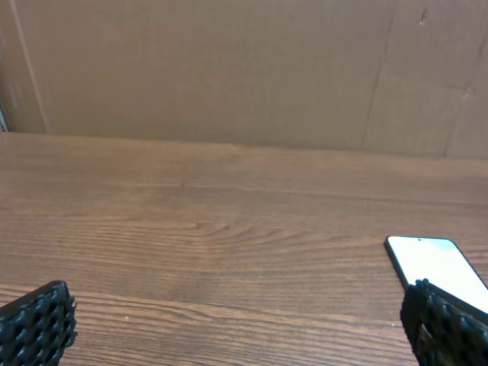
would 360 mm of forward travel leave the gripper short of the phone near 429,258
No.
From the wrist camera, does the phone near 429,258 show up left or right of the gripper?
Should be right.
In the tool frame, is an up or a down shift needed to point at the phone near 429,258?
The gripper should go down.
